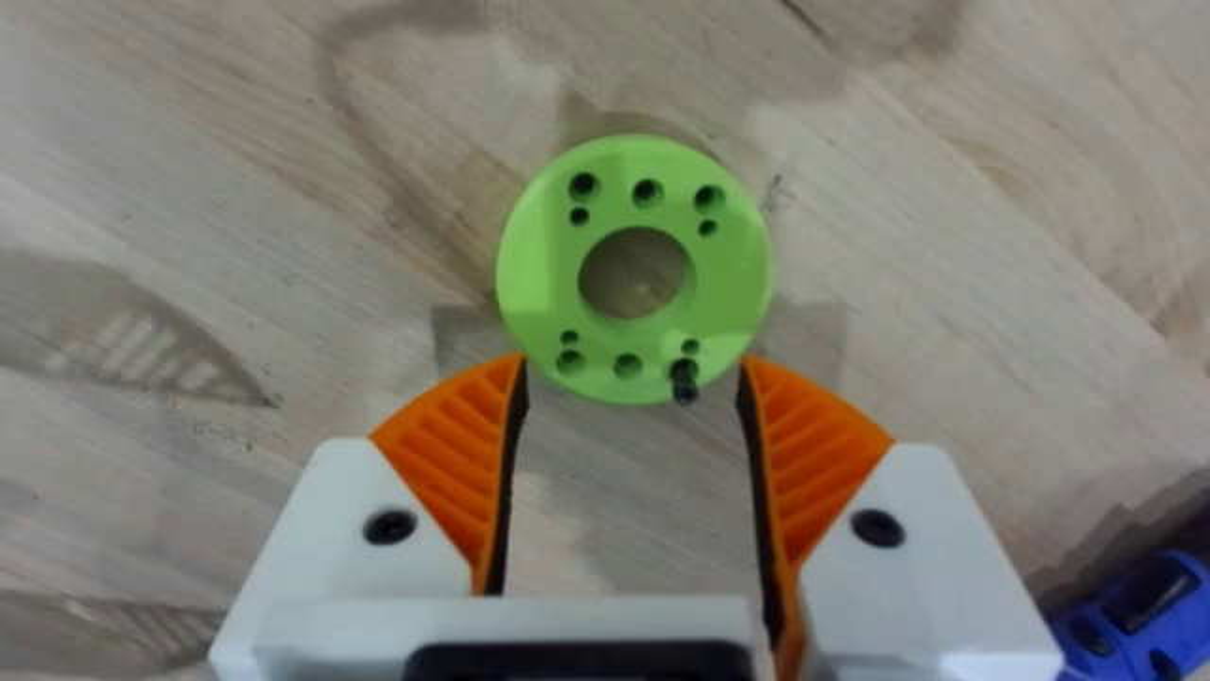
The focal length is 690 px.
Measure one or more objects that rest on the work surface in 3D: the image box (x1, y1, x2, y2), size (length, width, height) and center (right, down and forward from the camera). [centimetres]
green round disc: [497, 134, 771, 405]; [8.5, 8.4, 1.9]; [0.9, -2.3, 22.4] cm

